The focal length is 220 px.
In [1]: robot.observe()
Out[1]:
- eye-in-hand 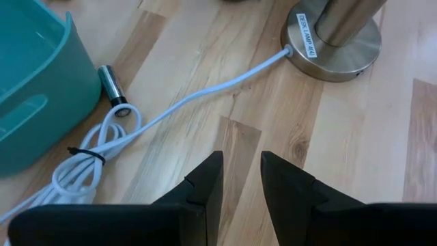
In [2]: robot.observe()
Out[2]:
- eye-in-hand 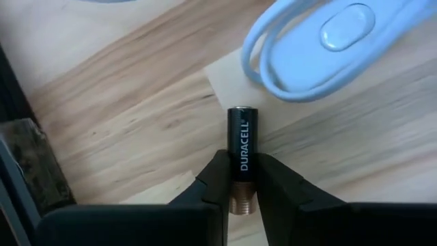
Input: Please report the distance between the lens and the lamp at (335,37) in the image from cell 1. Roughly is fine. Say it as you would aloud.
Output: Twenty-one centimetres.
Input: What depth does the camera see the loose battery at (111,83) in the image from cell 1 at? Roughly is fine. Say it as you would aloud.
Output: Nineteen centimetres.
